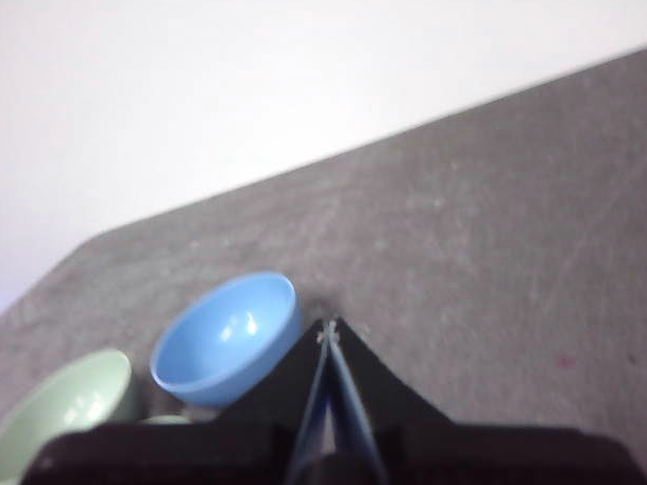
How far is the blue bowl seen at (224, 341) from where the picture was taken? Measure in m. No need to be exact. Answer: From where the picture was taken, the blue bowl seen at (224, 341) is about 0.47 metres away.
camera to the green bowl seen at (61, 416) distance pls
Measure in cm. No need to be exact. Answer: The range from the camera to the green bowl seen at (61, 416) is 47 centimetres.
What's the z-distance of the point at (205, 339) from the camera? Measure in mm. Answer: Looking through the camera, the point at (205, 339) is about 464 millimetres away.
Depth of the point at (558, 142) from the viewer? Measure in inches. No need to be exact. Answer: Relative to the camera, the point at (558, 142) sits at a depth of 21 inches.
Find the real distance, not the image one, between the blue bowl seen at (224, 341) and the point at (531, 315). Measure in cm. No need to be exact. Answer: distance from the blue bowl seen at (224, 341) to the point at (531, 315) is roughly 28 centimetres
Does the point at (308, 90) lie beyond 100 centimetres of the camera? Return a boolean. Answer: False
